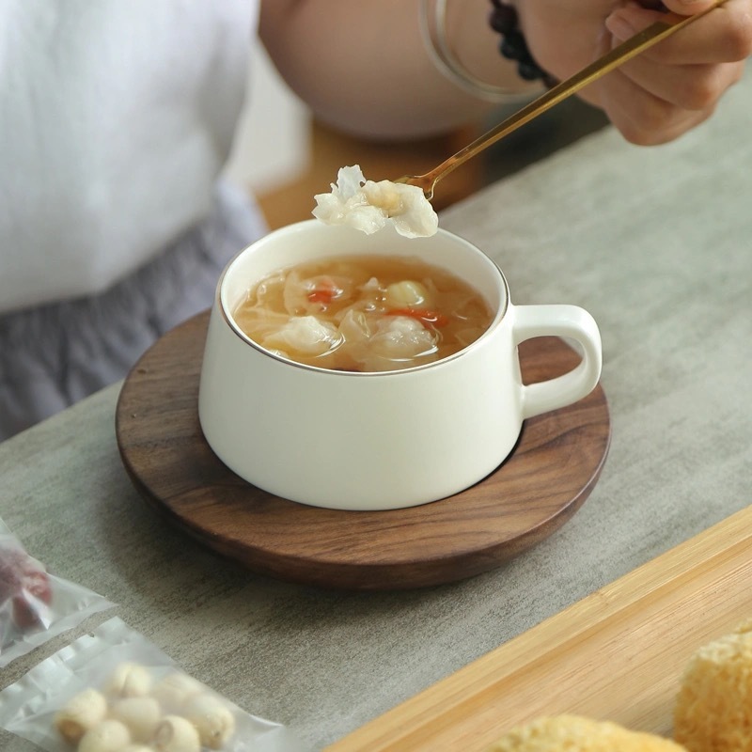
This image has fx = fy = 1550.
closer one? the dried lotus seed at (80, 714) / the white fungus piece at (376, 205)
the dried lotus seed

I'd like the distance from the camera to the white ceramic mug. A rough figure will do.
approximately 19 inches

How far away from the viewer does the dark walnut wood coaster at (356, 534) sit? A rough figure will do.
approximately 20 inches

